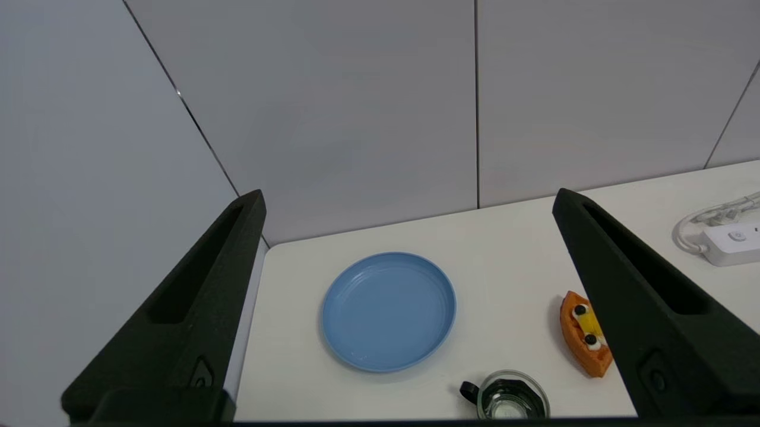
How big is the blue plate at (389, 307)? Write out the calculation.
True span ≈ 19.8 cm
Edge pixels: (322, 312), (455, 312)
Apparent span = 455 - 322 = 133 px
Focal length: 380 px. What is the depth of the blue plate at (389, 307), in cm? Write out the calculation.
Depth = focal length × true span / apparent span = 380 × 19.8 / 133 = 56.6 cm
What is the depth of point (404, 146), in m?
0.606
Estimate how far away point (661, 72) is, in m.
0.547
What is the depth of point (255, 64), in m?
0.500
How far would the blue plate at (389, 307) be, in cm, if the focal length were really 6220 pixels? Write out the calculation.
Depth = focal length × true span / apparent span = 6220 × 19.8 / 133 = 926.0 cm
